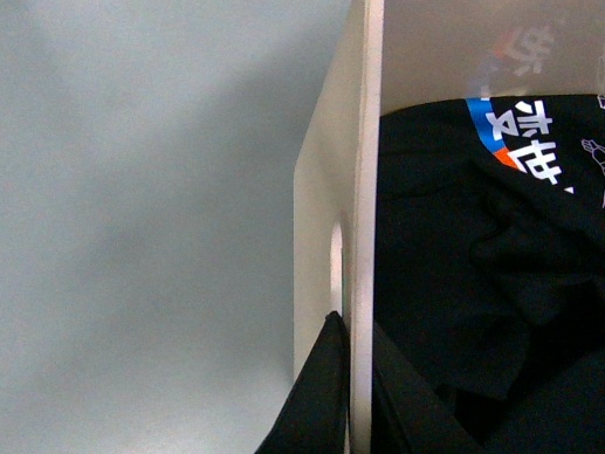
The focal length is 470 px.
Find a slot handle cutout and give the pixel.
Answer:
(337, 253)

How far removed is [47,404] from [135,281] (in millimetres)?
100

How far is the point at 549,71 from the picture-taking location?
0.812 ft

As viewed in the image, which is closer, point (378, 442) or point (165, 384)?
point (378, 442)

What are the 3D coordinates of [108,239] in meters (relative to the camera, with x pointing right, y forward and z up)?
(-0.138, 0.330, -0.009)

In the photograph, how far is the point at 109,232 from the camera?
0.331 metres

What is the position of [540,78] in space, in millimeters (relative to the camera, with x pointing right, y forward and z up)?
(129, 254, 80)

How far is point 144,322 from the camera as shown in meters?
0.323

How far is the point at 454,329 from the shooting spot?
0.252m

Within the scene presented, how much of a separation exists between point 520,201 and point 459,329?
0.084m

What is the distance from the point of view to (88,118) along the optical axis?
343 millimetres

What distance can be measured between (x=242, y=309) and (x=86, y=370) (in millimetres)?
114

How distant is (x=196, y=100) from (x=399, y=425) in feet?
1.067

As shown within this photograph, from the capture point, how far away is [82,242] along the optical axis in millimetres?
328

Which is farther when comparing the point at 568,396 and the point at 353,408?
the point at 568,396

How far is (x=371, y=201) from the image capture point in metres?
0.080

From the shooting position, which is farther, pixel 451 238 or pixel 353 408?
pixel 451 238

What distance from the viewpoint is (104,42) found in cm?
35.4
